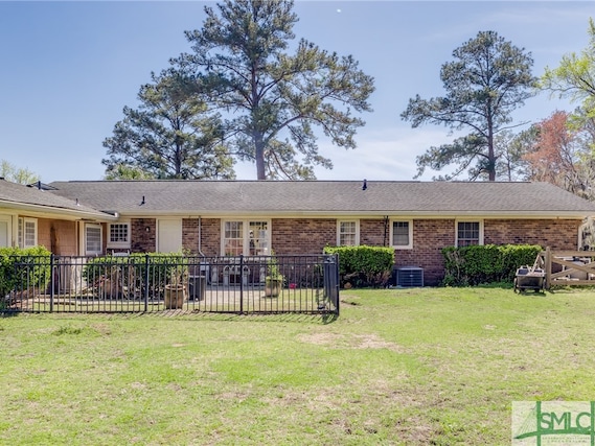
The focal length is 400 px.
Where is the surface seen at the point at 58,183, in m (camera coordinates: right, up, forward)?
(-10.92, 1.81, 18.02)

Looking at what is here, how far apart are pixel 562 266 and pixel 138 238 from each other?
48.4 ft

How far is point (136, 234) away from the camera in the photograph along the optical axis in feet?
49.7

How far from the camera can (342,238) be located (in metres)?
15.1

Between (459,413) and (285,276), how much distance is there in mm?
10150

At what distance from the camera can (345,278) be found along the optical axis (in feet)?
43.7

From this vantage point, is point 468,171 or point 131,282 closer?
point 131,282

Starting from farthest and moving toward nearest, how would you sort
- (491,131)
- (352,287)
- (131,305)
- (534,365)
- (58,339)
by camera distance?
(491,131), (352,287), (131,305), (58,339), (534,365)

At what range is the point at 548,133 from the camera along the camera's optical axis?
32.9 meters

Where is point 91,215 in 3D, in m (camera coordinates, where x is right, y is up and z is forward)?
(-6.79, 0.24, 13.05)

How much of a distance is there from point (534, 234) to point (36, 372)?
16004 millimetres

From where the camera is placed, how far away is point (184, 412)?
12.7ft

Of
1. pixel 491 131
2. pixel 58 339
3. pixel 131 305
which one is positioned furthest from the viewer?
pixel 491 131

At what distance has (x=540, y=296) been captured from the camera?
37.0 feet

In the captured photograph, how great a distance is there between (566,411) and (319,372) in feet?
8.45

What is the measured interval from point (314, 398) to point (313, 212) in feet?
34.6

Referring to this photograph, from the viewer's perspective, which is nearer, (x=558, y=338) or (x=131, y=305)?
(x=558, y=338)

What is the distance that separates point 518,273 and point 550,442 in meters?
9.78

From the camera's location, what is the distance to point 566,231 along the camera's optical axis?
50.6 feet

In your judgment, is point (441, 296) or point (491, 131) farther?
point (491, 131)

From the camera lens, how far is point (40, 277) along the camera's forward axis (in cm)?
956

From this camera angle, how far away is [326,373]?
5.05 meters

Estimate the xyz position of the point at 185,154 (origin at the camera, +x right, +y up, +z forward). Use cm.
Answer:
(-844, 520, 3008)
